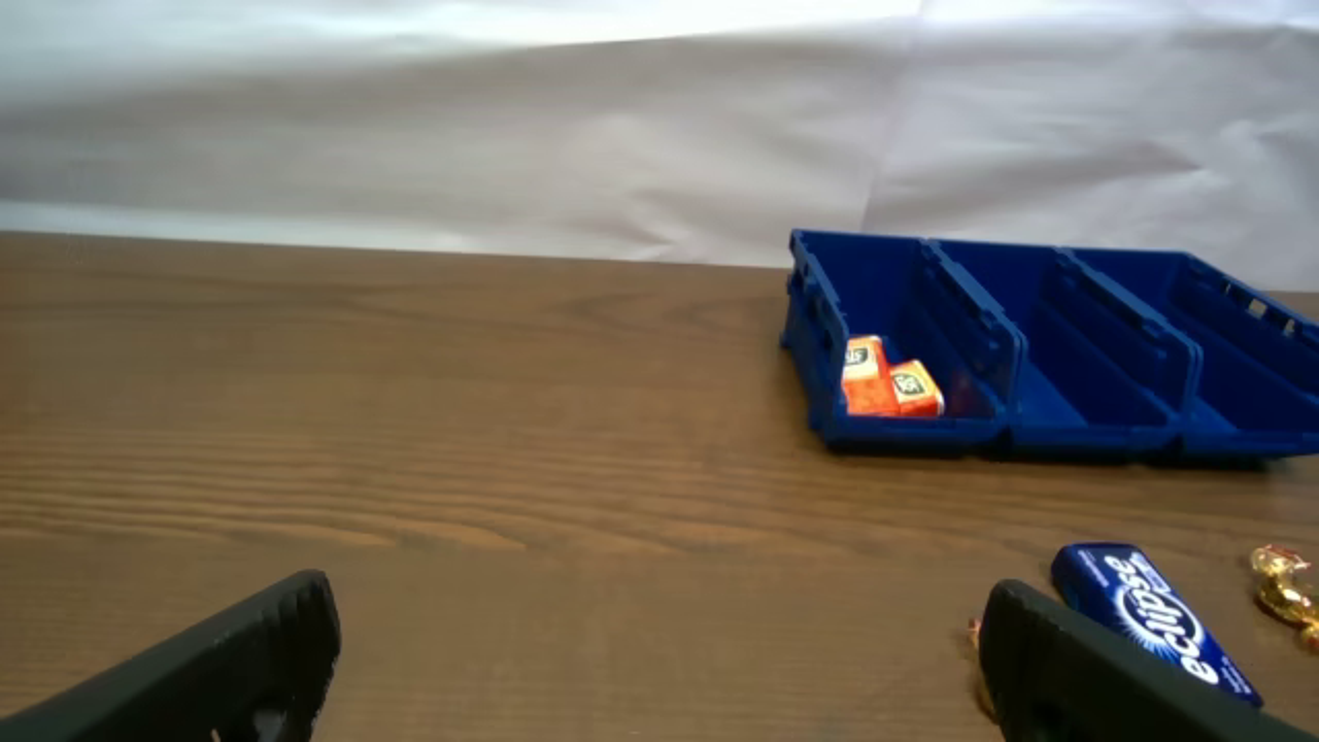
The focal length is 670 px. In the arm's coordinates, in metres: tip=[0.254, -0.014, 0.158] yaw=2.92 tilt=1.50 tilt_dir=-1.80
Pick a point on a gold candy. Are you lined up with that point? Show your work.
Gold candy: pixel (1282, 584)
Spot straight below the gripper: below the picture
Offset right in the picture ≈ 0.300 m
Offset up in the picture ≈ 0.169 m
Picture right, in the arm's axes = (cos(yaw), sin(yaw)) = (cos(2.92), sin(2.92)) = (-0.976, 0.220)
Picture up, in the arm's axes = (-sin(yaw), cos(yaw)) = (-0.220, -0.976)
Move = offset right · picture right + offset up · picture up = 0.300 · (-0.976, 0.220) + 0.169 · (-0.220, -0.976) = (-0.330, -0.099) m
Target = tip + move = (0.254, -0.014) + (-0.330, -0.099) = (-0.076, -0.113) m
Distance to move = √((-0.330)² + (-0.099)²) = 0.345 m
Lined up (within 0.02 m)? 0.345 ≥ 0.02, so no
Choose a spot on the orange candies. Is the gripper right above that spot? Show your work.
Orange candies: pixel (885, 386)
Spot straight below the gripper: below the picture
Offset right in the picture ≈ 0.134 m
Offset up in the picture ≈ 0.276 m
Picture right, in the arm's axes = (cos(yaw), sin(yaw)) = (cos(2.92), sin(2.92)) = (-0.976, 0.220)
Picture up, in the arm's axes = (-sin(yaw), cos(yaw)) = (-0.220, -0.976)
Move = offset right · picture right + offset up · picture up = 0.134 · (-0.976, 0.220) + 0.276 · (-0.220, -0.976) = (-0.192, -0.240) m
Target = tip + move = (0.254, -0.014) + (-0.192, -0.240) = (0.062, -0.254) m
Distance to move = √((-0.192)² + (-0.240)²) = 0.307 m
Lined up (within 0.02 m)? 0.307 ≥ 0.02, so no
